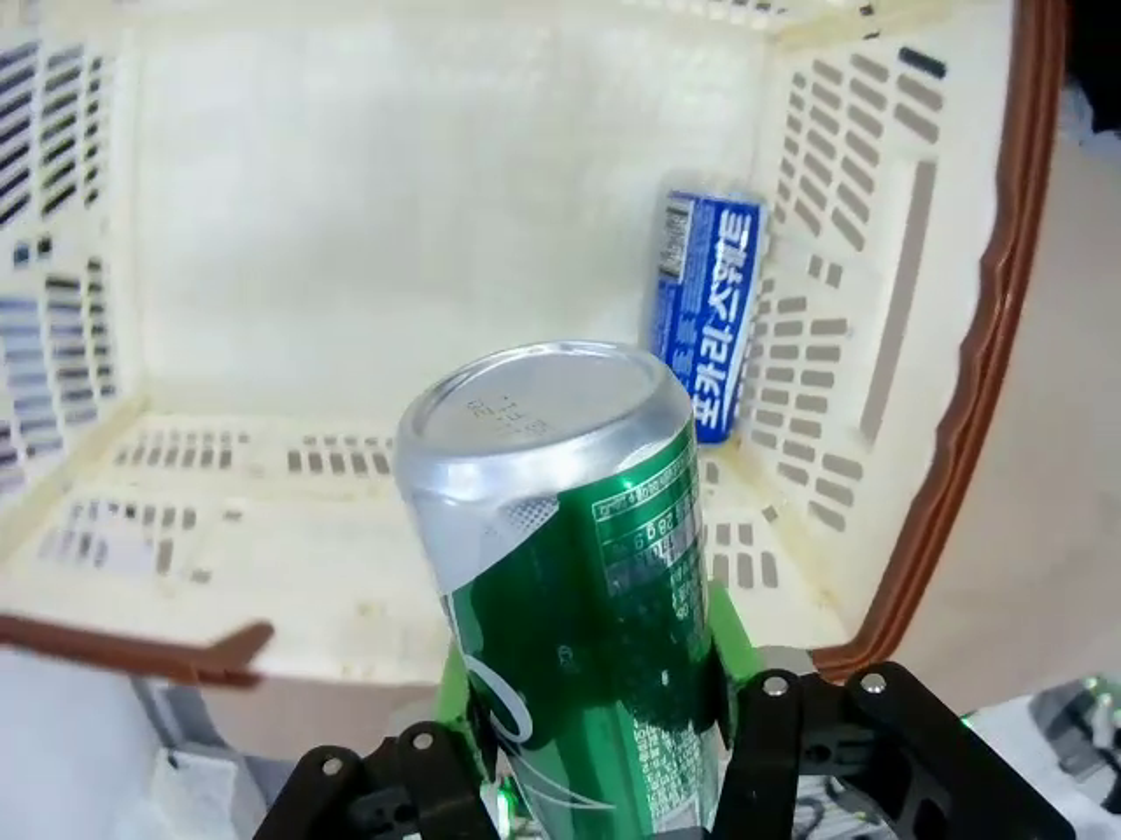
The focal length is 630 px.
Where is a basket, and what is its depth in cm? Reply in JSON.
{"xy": [438, 175], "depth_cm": 30.3}
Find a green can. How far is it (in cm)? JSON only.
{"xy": [570, 543], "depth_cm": 9.6}
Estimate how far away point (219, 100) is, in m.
0.266
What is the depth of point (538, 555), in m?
0.097
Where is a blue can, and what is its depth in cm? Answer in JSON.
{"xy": [710, 315], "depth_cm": 30.8}
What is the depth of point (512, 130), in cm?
29.7
